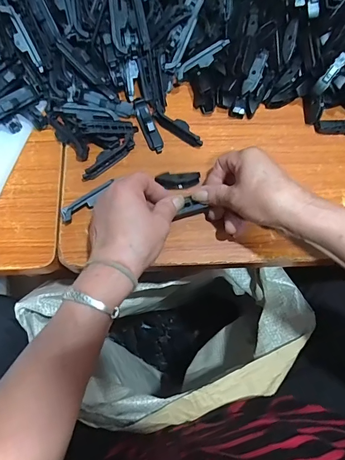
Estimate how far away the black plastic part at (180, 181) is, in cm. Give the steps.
Opposite edges: (154, 180), (200, 179)
True size: about 5.3 cm
Size in pixels = sqrt((200 - 154)^2 + (180 - 179)^2) = 46 px
Focal length: about 350 px
Distance from the camera = focal length * true size / size in pixels = 350 * 5.3 / 46 = 40.3 cm
